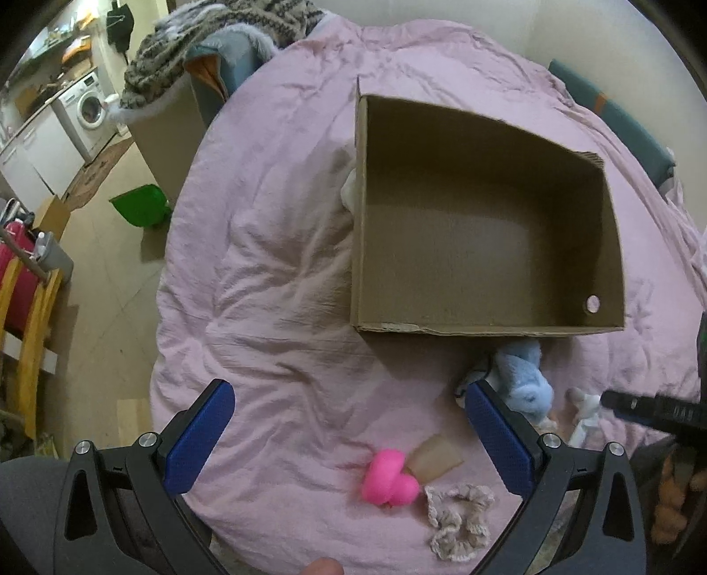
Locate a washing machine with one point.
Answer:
(89, 109)

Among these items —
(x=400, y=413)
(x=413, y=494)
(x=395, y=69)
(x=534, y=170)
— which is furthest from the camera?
(x=395, y=69)

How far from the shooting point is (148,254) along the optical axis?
86.2 centimetres

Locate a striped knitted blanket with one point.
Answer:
[166,61]

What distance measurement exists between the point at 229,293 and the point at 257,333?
62 millimetres

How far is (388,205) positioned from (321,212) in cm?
7.9

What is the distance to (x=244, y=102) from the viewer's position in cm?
35.1

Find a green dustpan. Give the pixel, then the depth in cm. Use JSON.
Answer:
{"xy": [141, 204], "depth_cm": 77.7}

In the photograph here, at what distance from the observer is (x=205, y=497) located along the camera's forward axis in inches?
6.23

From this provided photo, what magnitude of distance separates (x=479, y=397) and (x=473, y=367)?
144 mm

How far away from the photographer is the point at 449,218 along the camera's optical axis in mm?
278

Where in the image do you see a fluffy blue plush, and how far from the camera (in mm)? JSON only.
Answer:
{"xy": [526, 380], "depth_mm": 171}

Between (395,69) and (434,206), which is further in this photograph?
(395,69)

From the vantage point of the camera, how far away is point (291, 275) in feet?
0.924

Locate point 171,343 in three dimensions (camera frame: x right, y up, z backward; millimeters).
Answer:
(-197, -59, -245)

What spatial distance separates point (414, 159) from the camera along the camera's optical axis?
26.5 cm

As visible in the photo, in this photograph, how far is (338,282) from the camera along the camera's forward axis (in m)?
0.266

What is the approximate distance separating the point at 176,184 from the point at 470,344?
3.106 ft

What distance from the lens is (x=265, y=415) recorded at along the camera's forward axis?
8.19 inches

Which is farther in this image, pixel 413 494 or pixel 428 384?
pixel 428 384

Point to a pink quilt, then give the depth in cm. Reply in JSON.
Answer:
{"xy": [274, 247], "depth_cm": 28.7}

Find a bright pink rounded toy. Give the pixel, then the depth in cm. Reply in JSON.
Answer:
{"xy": [388, 480], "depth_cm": 15.6}

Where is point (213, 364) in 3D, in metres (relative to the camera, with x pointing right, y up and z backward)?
(-0.134, -0.073, -0.230)
